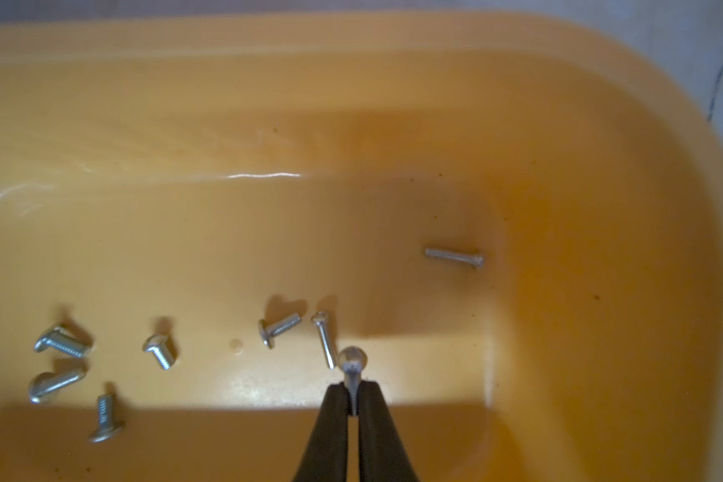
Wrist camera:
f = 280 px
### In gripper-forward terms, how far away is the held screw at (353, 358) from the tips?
0.9 in

